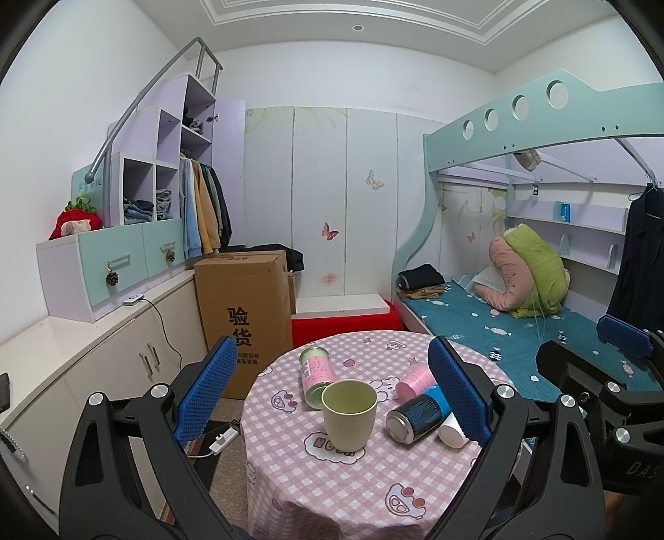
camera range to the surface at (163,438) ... 47 mm
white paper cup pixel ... (450,430)
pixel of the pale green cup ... (349,414)
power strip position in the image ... (224,438)
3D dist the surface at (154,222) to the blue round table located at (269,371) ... no blue round table in this image
